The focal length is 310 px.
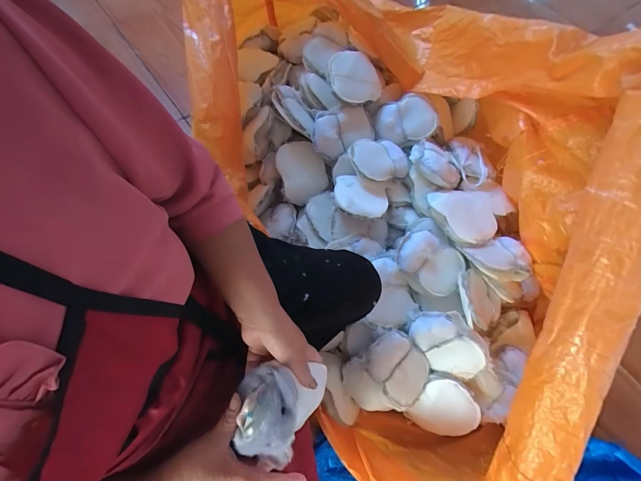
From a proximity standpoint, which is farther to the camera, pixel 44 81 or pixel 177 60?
pixel 177 60

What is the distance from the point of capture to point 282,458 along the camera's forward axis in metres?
0.36

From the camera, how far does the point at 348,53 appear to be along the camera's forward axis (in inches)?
32.12

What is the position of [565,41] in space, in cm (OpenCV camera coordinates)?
(47.6, -38.8, 60.3)

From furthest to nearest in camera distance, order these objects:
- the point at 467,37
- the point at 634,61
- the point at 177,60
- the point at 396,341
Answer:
1. the point at 177,60
2. the point at 467,37
3. the point at 396,341
4. the point at 634,61

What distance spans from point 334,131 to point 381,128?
0.16m

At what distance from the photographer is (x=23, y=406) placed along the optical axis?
0.580 feet

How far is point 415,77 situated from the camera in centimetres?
94.5

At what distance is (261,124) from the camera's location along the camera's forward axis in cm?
84.3

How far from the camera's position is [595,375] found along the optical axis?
0.46 m

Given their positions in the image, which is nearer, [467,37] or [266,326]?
[266,326]

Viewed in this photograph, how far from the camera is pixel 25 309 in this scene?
0.564 feet

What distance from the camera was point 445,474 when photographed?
2.398 feet

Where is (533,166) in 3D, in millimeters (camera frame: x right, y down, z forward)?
(450, -157, 654)

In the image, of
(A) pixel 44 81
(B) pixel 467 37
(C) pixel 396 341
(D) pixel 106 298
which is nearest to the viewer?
(A) pixel 44 81

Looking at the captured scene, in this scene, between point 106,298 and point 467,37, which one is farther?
point 467,37

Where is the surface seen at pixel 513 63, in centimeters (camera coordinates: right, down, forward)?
(44.0, -40.3, 70.6)

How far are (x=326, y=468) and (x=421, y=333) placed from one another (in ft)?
1.32

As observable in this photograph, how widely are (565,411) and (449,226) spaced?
41.7cm

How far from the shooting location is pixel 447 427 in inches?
29.23

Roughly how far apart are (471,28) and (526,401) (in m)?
0.85

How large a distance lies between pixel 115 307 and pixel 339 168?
2.362 ft

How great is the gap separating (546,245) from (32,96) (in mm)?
825
